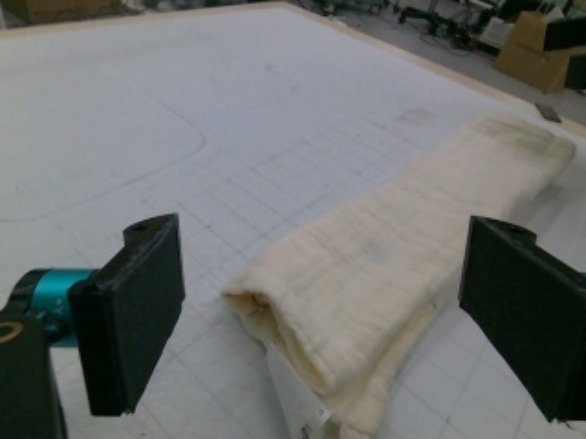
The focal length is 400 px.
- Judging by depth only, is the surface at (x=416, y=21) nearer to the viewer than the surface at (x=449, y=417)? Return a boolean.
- false
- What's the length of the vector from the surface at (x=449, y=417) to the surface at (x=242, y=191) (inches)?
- about 6.3in
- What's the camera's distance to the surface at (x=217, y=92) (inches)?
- about 13.2in
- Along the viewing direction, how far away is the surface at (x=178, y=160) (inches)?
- about 10.1in
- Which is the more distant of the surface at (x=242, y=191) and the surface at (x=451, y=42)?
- the surface at (x=451, y=42)
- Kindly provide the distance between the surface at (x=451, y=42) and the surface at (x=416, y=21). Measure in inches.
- about 18.5in
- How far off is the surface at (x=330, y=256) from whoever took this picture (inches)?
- about 7.6in
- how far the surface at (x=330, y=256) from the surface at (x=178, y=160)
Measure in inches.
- about 4.9in
